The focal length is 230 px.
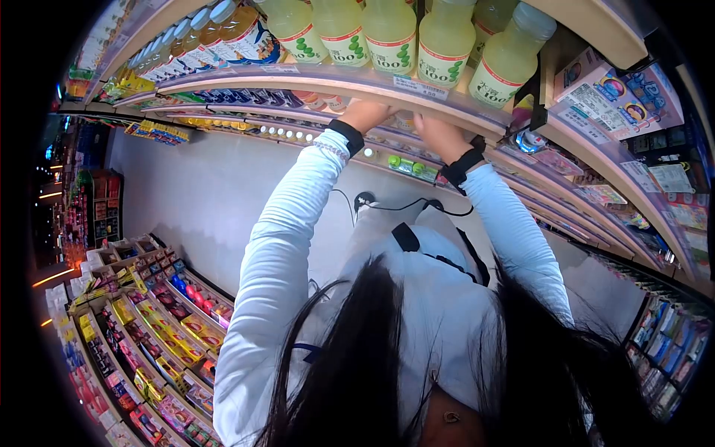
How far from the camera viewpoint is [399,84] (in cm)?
28.6

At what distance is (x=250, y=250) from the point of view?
0.252 meters

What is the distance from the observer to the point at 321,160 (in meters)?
0.321

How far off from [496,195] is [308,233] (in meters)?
0.284

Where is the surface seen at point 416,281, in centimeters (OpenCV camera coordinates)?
(4.0, 5.4, 23.7)

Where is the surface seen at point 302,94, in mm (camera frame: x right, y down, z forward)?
(-191, -344, 483)

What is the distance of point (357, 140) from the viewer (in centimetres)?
35.4

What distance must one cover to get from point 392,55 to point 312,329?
0.309 m

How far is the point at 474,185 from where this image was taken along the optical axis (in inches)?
13.04

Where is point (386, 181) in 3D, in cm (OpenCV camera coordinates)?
(5.5, -32.5, 149.8)

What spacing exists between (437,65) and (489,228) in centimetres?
25.2

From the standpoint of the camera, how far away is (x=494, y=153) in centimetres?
41.7

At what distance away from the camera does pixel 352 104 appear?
0.354m

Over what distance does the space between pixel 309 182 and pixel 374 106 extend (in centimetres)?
17.3

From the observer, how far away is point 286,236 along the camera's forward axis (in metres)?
0.278

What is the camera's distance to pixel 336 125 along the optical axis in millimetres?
351
